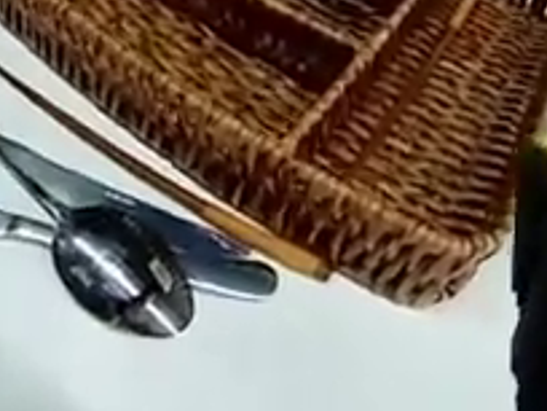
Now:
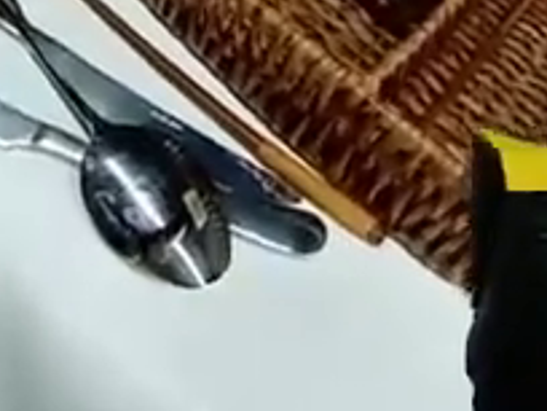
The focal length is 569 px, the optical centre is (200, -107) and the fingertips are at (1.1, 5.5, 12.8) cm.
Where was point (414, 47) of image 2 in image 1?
[327, 105]
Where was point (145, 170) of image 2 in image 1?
[108, 244]
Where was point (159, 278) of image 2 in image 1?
[136, 333]
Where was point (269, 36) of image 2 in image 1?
[195, 116]
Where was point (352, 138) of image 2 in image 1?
[283, 192]
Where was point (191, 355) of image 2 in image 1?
[172, 401]
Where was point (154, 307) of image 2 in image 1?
[134, 359]
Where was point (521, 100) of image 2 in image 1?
[449, 133]
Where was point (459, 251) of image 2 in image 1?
[402, 274]
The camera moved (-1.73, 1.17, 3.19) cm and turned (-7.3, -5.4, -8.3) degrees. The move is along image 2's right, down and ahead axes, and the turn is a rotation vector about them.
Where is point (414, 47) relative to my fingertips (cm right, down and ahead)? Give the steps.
Match in image 1: (327, 105)
Lens distortion: too large to triangulate
Depth by eye: about 20.0 cm
Right of the camera: about 8.1 cm
Down from the camera: about 5.8 cm
Offset = (right, down, depth) - fingertips = (8.1, 5.8, 20.0) - (1.1, 5.5, 12.8) = (7.0, 0.3, 7.2) cm
Between the fingers? no
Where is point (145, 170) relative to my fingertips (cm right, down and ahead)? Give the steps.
Match in image 1: (108, 244)
Lens distortion: too large to triangulate
Depth by eye: about 19.3 cm
Right of the camera: about -2.1 cm
Down from the camera: about 10.3 cm
Offset = (right, down, depth) - fingertips = (-2.1, 10.3, 19.3) - (1.1, 5.5, 12.8) = (-3.2, 4.8, 6.5) cm
Between the fingers? no
